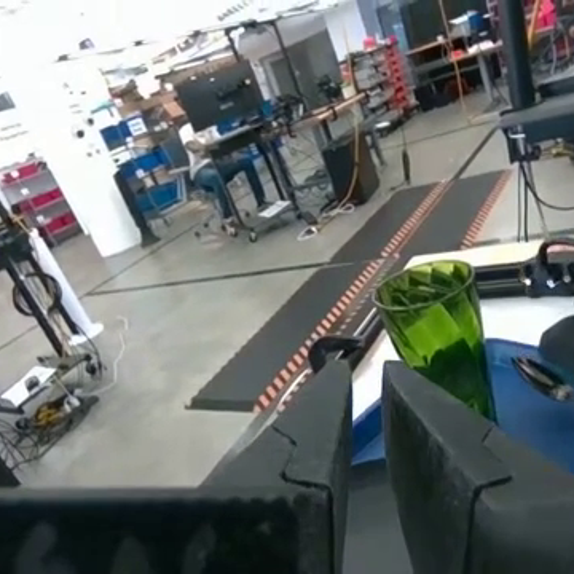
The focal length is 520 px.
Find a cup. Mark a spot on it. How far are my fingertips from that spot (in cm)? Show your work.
Where the fingertips would meet: at (366, 382), depth: about 11.0 cm
Cup: at (444, 321), depth: about 45.7 cm
Ahead = object depth - fingertip depth = 45.7 - 11.0 = 34.7 cm
Right of the fingertips: about 10.1 cm
Down from the fingertips: about 0.7 cm
Total distance = sqrt(ahead^2 + right^2 + down^2) = sqrt(34.7^2 + 10.1^2 + 0.7^2) = 36.1 cm
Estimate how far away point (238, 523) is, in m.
0.035
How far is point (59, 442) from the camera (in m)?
2.717
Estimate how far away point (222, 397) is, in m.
2.514
